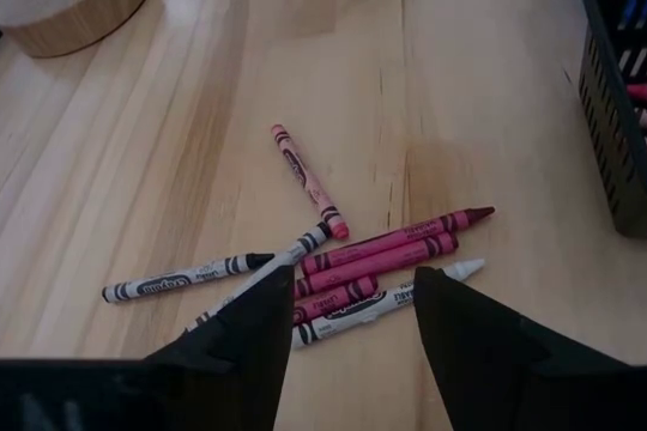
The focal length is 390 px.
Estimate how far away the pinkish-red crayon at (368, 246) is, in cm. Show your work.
Real size ≈ 9.2 cm
Edge pixels: (301, 267), (494, 210)
Size in the image = sqrt((494 - 301)^2 + (267 - 210)^2) = 201 px
Depth = focal length * real size / size in the image = 390 * 9.2 / 201 = 17.9 cm
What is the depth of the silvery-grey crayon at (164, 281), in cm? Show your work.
Real size ≈ 9.1 cm
Edge pixels: (103, 296), (274, 256)
Size in the image = sqrt((274 - 103)^2 + (296 - 256)^2) = 176 px
Depth = focal length * real size / size in the image = 390 * 9.1 / 176 = 20.2 cm
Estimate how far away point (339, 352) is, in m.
0.165
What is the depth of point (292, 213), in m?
0.204
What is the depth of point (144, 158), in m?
0.250
